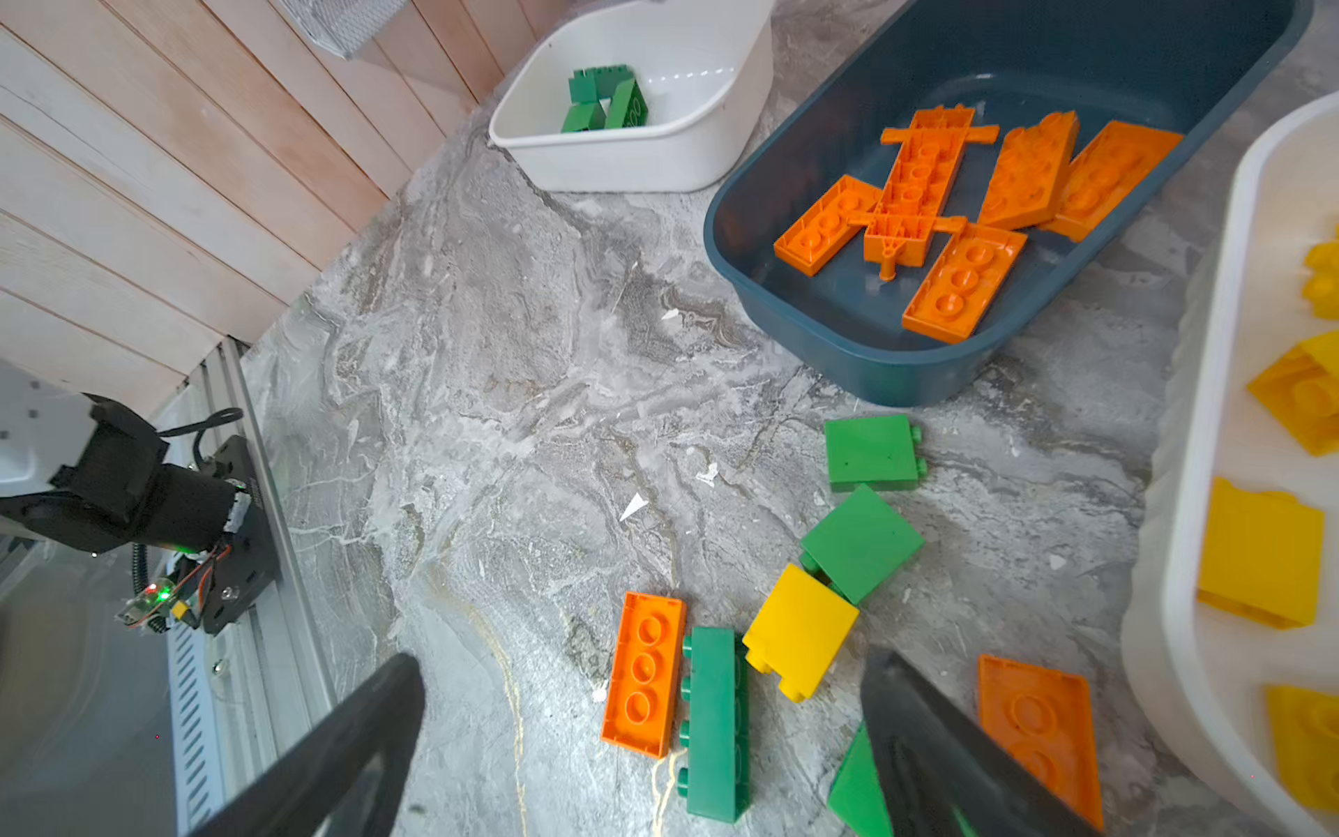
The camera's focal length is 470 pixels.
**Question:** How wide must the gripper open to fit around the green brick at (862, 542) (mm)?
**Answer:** 39 mm

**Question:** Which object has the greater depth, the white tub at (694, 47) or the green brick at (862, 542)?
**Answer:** the white tub

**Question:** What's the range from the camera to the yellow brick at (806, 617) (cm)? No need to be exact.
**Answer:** 20 cm

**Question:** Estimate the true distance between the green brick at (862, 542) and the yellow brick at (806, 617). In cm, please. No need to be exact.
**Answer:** 4 cm

